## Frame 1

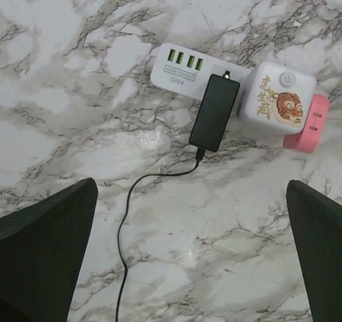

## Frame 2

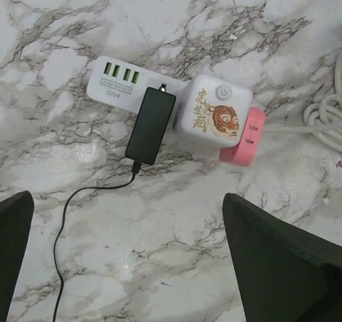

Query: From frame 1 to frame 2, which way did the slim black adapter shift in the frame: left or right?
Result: Left.
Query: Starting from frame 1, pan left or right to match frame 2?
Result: Right.
